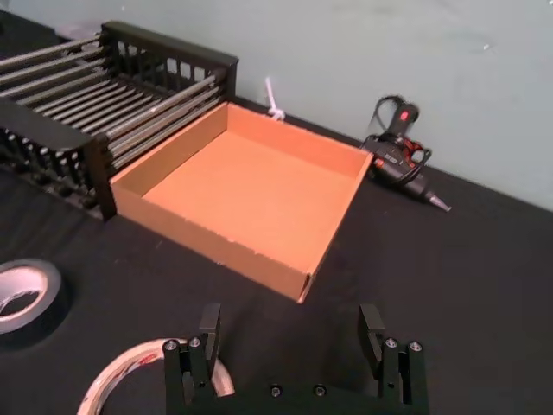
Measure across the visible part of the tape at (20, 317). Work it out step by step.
True size ~ 5.8 cm
Edge pixels: (34, 259), (34, 341)
Size in pixels = 341 - 259 = 82 px
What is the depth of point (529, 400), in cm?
24.3
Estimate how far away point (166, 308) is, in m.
0.26
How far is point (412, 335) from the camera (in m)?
0.27
